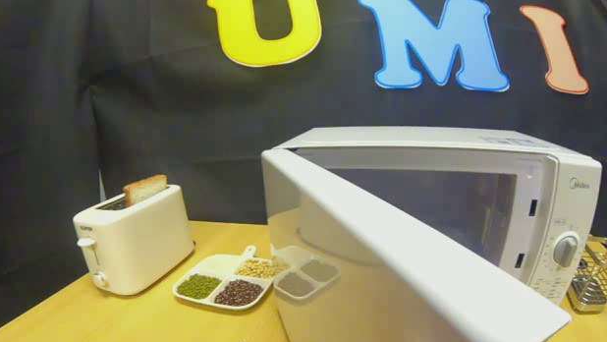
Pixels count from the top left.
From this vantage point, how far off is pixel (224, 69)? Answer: 778 mm.
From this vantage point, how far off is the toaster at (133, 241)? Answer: 445 mm.
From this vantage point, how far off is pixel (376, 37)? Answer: 701 mm.
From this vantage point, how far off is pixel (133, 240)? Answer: 445 mm.
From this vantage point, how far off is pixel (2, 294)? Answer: 496 mm.
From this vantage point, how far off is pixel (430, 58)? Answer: 682 mm.
